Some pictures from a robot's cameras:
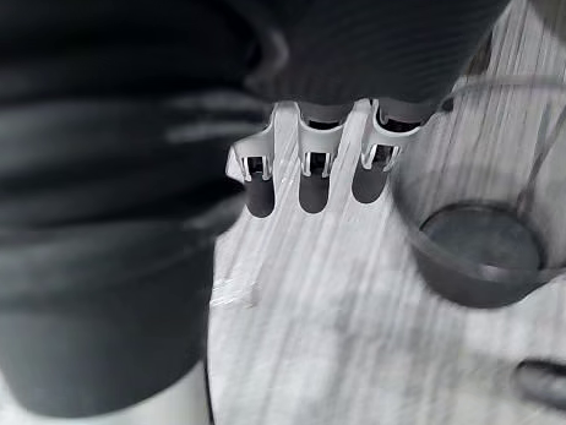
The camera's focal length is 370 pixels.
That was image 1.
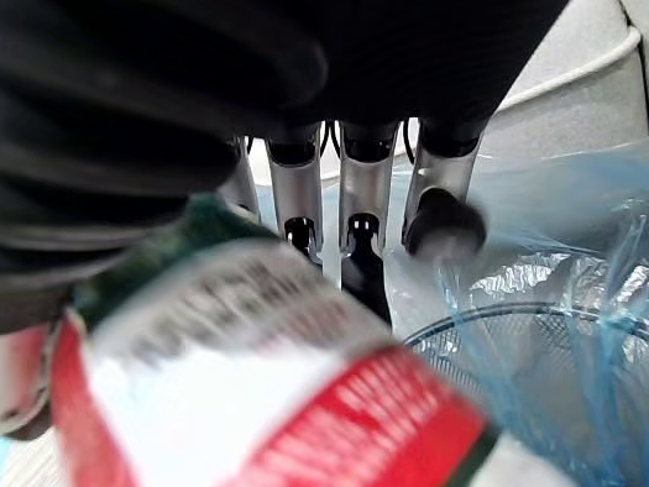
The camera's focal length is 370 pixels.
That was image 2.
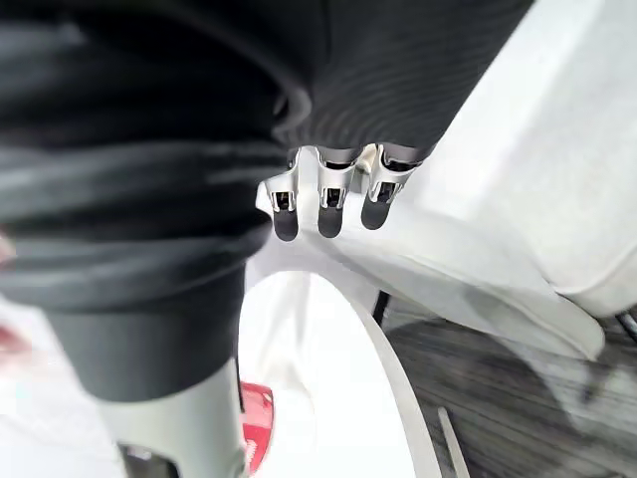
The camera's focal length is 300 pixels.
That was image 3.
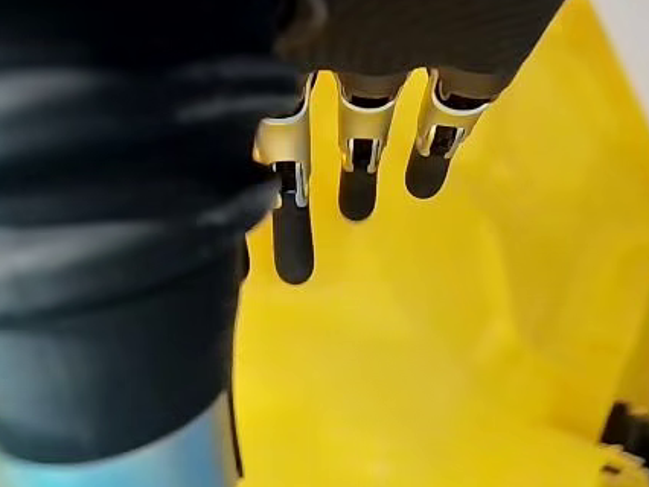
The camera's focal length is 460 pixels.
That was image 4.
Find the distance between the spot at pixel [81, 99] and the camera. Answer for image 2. About 4.7 cm.
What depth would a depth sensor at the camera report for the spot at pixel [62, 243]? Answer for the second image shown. About 5.6 cm.
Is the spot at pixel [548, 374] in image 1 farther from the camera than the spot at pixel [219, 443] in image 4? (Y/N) Y.
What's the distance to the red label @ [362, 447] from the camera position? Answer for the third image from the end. About 5.5 cm.
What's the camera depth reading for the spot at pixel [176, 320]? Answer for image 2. About 6.5 cm.
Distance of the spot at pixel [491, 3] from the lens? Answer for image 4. About 6.6 cm.
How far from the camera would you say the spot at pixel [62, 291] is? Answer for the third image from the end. About 6.2 cm.
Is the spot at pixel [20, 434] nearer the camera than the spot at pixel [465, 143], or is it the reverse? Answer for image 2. The spot at pixel [20, 434].
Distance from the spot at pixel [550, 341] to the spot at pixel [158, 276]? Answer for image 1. About 58.9 cm.
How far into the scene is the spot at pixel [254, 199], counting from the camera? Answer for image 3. About 6.4 cm.
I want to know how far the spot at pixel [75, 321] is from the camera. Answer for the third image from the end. About 6.4 cm.
